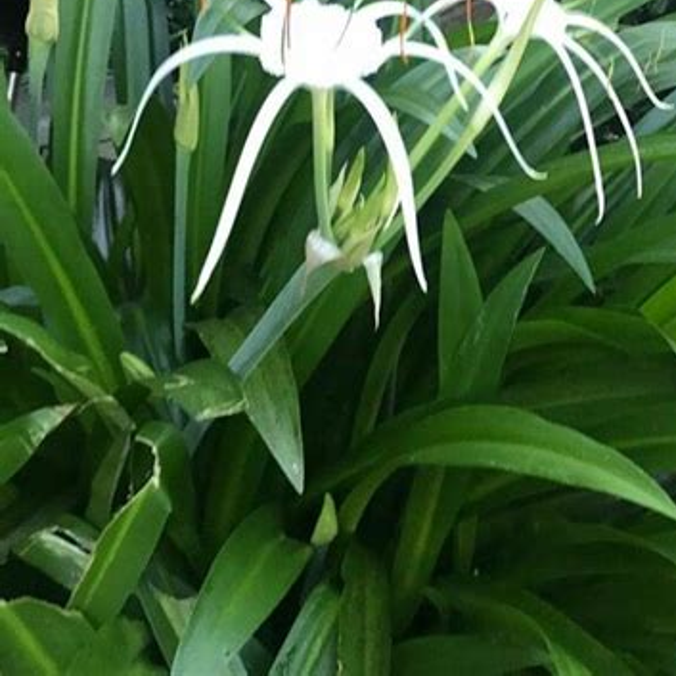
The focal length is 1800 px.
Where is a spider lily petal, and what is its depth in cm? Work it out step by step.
Position in the image: (242, 179)
Edges: (194, 301), (282, 79)
Apparent size = sqrt((282 - 194)**2 + (301 - 79)**2) = 239 px
True size ~ 10.4 cm
Depth = focal length * true size / apparent size = 1800 * 10.4 / 239 = 78.3 cm
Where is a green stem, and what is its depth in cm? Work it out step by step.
Position in the image: (322, 157)
Edges: (322, 90), (326, 238)
Apparent size = sqrt((326 - 322)**2 + (238 - 90)**2) = 148 px
True size ~ 6.8 cm
Depth = focal length * true size / apparent size = 1800 * 6.8 / 148 = 82.7 cm
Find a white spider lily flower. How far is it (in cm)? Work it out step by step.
Position in the image: (316, 67)
Edges: (171, 56), (504, 121)
Apparent size = sqrt((504 - 171)**2 + (121 - 56)**2) = 339 px
True size ~ 15.3 cm
Depth = focal length * true size / apparent size = 1800 * 15.3 / 339 = 81.2 cm
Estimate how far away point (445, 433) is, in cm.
104.9
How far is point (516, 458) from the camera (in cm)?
100.2
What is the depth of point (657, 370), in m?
1.114
